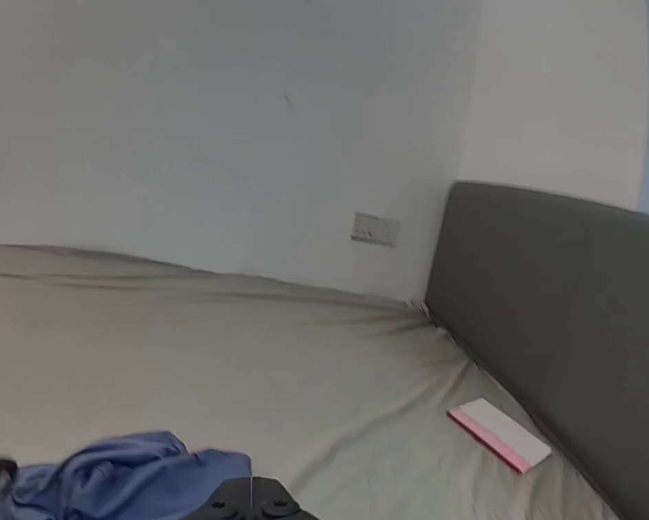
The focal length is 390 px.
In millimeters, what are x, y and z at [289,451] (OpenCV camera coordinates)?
(-47, 291, 548)

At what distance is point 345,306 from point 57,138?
1211 millimetres

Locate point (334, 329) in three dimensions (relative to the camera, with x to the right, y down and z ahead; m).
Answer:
(0.031, 0.193, 1.084)

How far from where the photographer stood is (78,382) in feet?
1.863

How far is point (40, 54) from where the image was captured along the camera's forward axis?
3.552 ft

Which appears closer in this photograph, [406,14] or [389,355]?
[389,355]

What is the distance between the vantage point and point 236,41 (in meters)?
1.226

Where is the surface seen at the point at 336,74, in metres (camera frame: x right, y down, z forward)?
(0.061, -0.657, 1.314)

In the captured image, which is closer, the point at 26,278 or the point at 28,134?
the point at 26,278

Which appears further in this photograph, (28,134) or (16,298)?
(28,134)

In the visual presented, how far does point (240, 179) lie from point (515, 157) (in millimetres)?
913

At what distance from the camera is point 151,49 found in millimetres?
1174

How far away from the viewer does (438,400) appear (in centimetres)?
80.9

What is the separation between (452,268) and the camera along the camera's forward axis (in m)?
1.329

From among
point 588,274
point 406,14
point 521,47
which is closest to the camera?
point 588,274

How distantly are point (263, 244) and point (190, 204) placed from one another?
0.984ft

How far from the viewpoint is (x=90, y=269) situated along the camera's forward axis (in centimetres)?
111.5

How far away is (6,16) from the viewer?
1.002m

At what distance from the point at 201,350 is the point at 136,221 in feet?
2.412

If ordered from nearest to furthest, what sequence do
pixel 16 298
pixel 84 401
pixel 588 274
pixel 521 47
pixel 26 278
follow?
pixel 84 401 < pixel 588 274 < pixel 16 298 < pixel 26 278 < pixel 521 47

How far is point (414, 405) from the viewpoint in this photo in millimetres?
770

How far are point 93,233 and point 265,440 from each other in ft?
3.677

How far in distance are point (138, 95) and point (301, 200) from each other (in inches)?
27.43
